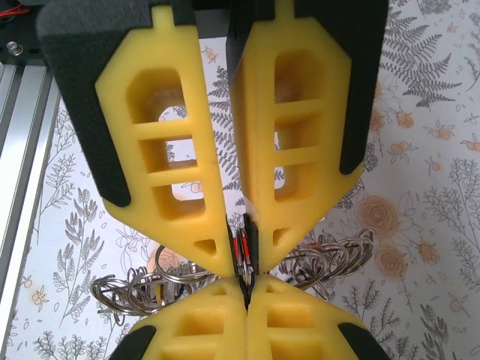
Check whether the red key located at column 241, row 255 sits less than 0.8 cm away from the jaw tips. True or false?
false
